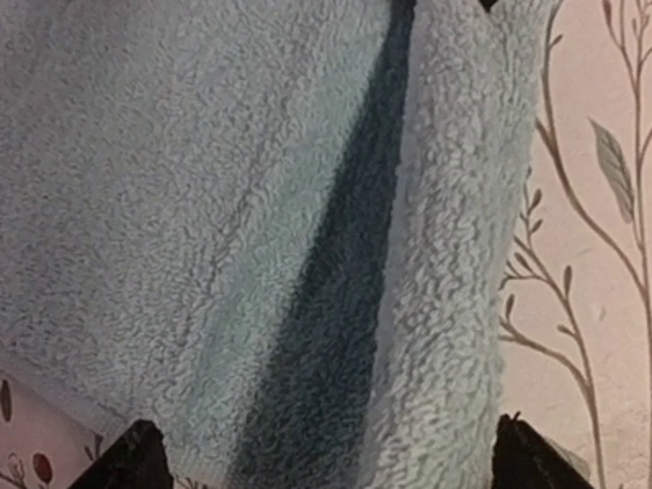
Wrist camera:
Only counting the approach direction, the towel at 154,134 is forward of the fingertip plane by 60 millimeters.
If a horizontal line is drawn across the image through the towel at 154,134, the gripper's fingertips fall below it.
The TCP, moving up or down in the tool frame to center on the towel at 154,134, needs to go 38 millimeters up.
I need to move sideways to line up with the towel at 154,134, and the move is 43 millimeters left.
